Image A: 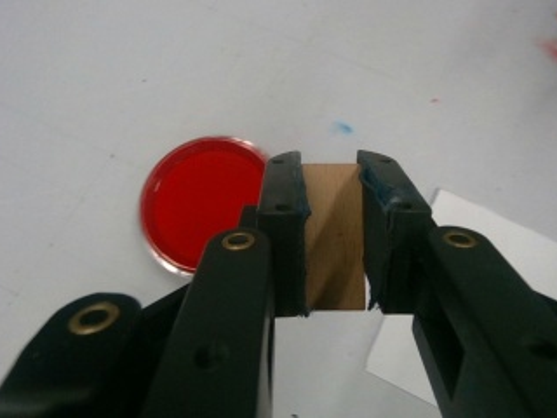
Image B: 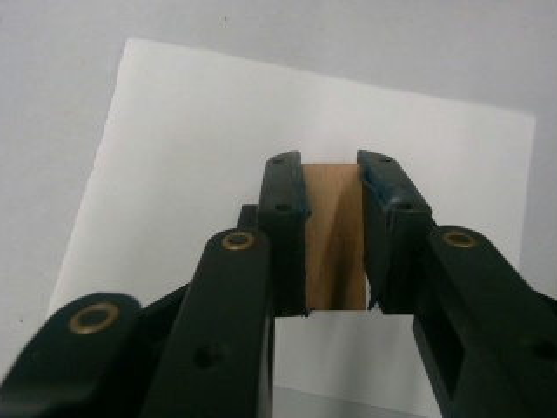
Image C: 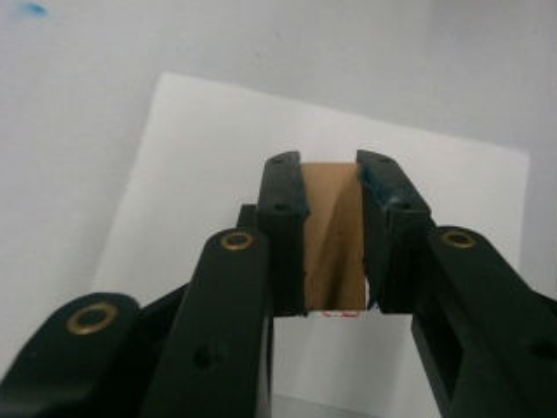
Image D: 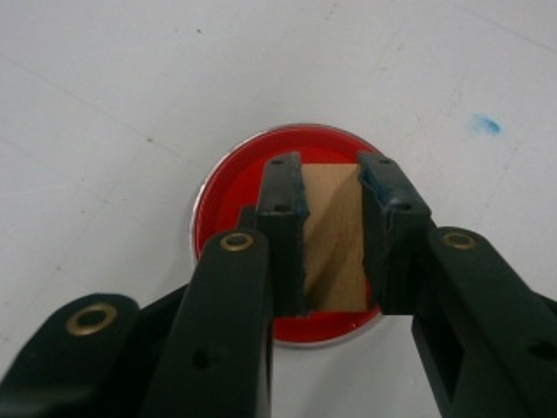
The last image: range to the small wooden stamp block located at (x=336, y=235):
9.9 cm
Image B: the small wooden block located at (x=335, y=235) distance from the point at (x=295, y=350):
4.4 cm
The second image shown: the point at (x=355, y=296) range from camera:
9.8 cm
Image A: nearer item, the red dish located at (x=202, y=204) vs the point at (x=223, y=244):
the point at (x=223, y=244)
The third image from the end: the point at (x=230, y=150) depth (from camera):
13.2 cm
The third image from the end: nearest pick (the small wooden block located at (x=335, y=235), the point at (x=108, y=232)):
the small wooden block located at (x=335, y=235)
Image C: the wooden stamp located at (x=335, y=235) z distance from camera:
9.9 cm
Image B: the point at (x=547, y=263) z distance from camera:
11.7 cm
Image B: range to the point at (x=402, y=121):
13.0 cm
